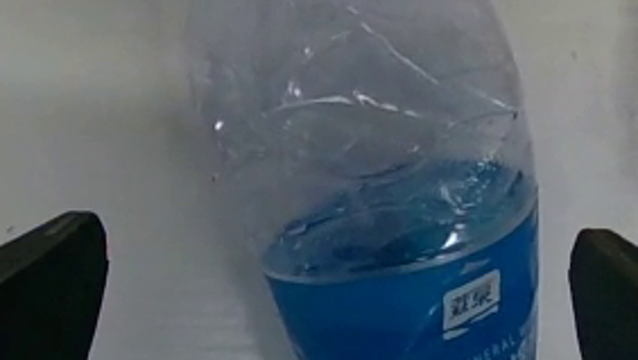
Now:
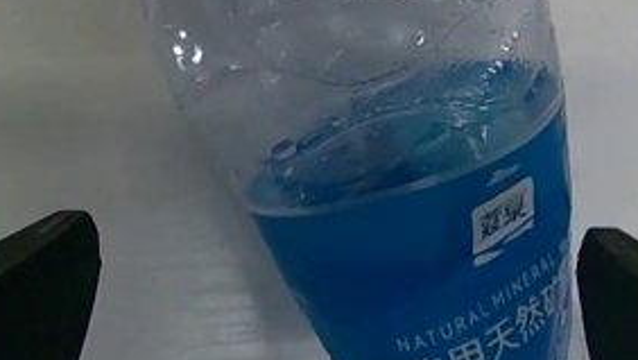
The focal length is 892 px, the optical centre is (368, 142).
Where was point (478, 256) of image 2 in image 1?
[447, 332]
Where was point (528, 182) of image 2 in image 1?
[495, 273]
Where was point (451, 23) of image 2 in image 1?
[441, 139]
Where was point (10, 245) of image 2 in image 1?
on the gripper
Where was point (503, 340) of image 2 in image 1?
out of view
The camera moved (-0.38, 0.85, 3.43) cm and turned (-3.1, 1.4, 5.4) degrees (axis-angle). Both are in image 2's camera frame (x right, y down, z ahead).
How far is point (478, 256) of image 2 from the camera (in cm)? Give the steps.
In image 1: (447, 332)
Lens distortion: small
Without the rotation = (447, 332) rotated by (3.1, -1.4, -5.4) degrees = (439, 275)
Parallax in x = 439 - 478 = -39 px
Pixels from centre = 439 - 368 = 71 px
Depth = (focal length * move right - pixels from centre * move ahead) / parallax = (892 * (-0.38) - 71 * 3.43) / (-39) = (-338.96 - 243.53) / (-39) = -582.49 / (-39) = 14.9 cm
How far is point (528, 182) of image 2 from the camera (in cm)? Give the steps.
In image 1: (495, 273)
Lens distortion: small
Without the rotation = (495, 273) rotated by (3.1, -1.4, -5.4) degrees = (482, 212)
Parallax in x = 482 - 528 = -46 px
Pixels from centre = 482 - 368 = 114 px
Depth = (focal length * move right - pixels from centre * move ahead) / parallax = (892 * (-0.38) - 114 * 3.43) / (-46) = (-338.96 - 391.02) / (-46) = -729.98 / (-46) = 15.9 cm
